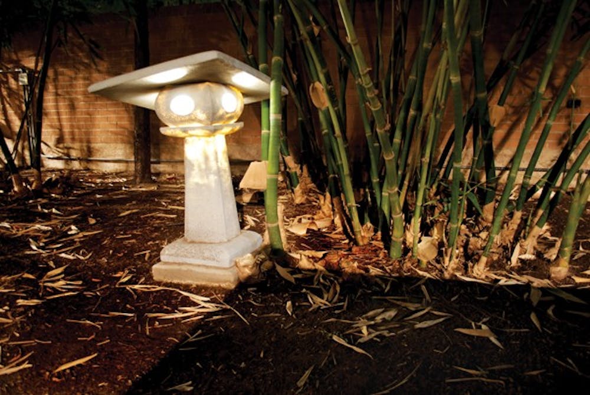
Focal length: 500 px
The bamboo leaf at pixel (x=75, y=362) nearer to the lens than the lantern pedestal column? (Y/N)

Y

Measure how far the round glass light at pixel (x=199, y=105) and the lantern square base at pixel (x=205, y=261) are from each other. No need to be exact. Answer in a sentence.

The distance of the round glass light at pixel (x=199, y=105) from the lantern square base at pixel (x=205, y=261) is about 2 ft.

Not the pixel distance, the real one: how far is the glowing lamp at pixel (x=207, y=171) from the bamboo leaf at pixel (x=75, y=362)? No need to be exact. Answer in a sentence.

The actual distance between the glowing lamp at pixel (x=207, y=171) and the bamboo leaf at pixel (x=75, y=362) is close to 2 ft.

Is the lantern square base more distant from the camera than 2.8 ft? (Y/N)

Y

Guess how far the round glass light is from the lens. No need to be exact. Answer in a sentence.

The camera sees the round glass light at a depth of 5 ft.

